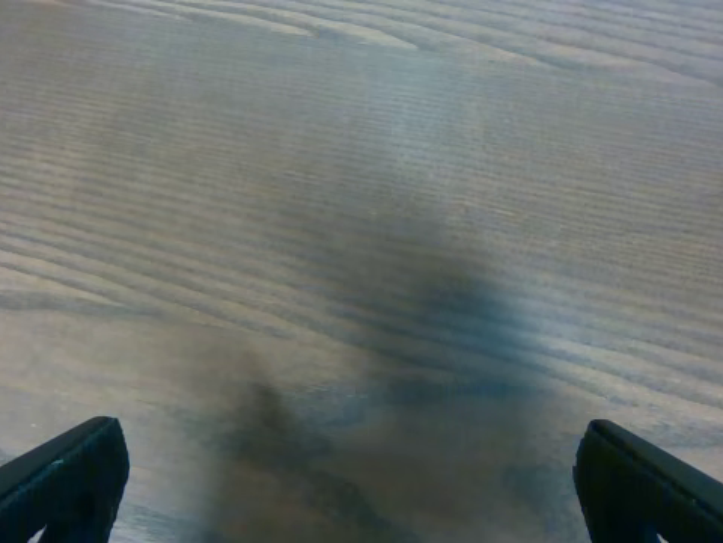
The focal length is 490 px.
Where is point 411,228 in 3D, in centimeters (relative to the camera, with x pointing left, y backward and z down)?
(-2.2, -21.6, -1.9)

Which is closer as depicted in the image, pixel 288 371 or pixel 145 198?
pixel 288 371

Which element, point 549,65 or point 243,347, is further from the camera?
point 549,65

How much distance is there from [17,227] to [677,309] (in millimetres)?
285

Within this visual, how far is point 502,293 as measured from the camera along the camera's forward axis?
0.660 feet

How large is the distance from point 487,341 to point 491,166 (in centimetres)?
8.8

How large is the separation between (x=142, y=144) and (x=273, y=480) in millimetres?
172

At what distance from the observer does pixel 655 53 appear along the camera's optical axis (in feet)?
0.897

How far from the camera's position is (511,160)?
0.235 m

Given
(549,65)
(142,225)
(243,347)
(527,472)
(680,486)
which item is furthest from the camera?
(549,65)

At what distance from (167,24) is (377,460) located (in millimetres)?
267

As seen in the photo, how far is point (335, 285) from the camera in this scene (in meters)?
0.202

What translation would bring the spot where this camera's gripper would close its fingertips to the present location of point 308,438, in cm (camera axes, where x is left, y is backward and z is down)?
(1.5, -7.8, 2.5)

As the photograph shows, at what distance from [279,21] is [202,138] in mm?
97

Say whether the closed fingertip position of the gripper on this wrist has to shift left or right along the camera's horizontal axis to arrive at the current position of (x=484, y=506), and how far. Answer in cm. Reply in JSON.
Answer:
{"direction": "right", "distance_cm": 4.5}

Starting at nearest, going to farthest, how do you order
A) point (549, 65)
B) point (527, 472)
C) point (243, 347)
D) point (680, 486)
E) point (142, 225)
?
1. point (680, 486)
2. point (527, 472)
3. point (243, 347)
4. point (142, 225)
5. point (549, 65)

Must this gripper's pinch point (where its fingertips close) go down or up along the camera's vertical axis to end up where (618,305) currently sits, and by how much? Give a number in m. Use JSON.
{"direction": "up", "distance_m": 0.020}

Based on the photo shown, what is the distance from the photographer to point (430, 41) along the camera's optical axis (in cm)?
27.6

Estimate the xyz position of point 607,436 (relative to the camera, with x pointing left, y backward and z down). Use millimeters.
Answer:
(-43, -86, 29)

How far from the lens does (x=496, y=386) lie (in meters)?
0.183

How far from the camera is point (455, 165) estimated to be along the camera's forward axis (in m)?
0.233

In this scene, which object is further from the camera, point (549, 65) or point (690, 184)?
point (549, 65)

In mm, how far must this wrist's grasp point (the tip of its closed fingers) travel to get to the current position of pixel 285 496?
83

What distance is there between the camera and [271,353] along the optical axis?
0.616ft

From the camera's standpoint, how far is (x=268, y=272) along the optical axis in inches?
8.07

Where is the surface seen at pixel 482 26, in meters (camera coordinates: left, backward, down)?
(-0.070, -0.283, -0.141)

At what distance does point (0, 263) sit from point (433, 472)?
19.9 cm
